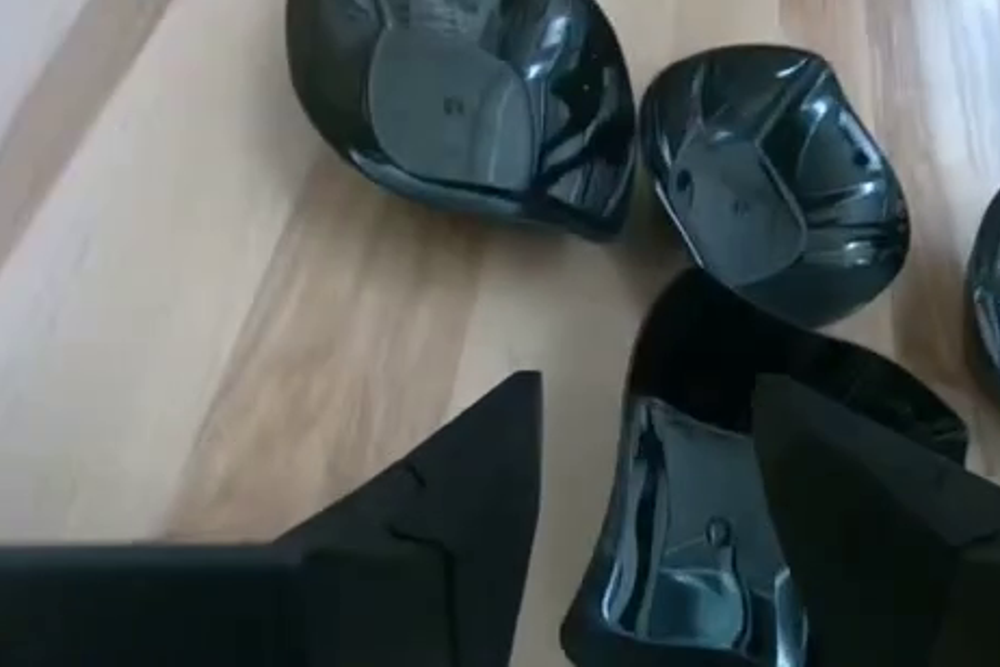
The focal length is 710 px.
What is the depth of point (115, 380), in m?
0.141
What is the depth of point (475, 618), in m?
0.068
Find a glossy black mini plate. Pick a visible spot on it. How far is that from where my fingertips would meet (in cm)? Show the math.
Where the fingertips would meet: at (650, 402), depth: about 10.9 cm
Glossy black mini plate: at (778, 182), depth: about 19.7 cm
Ahead = object depth - fingertip depth = 19.7 - 10.9 = 8.8 cm
Right of the fingertips: about 4.4 cm
Down from the fingertips: about -4.6 cm
Distance = sqrt(ahead^2 + right^2 + down^2) = sqrt(8.8^2 + 4.4^2 + (-4.6)^2) = 10.9 cm
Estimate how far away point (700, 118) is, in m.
0.188
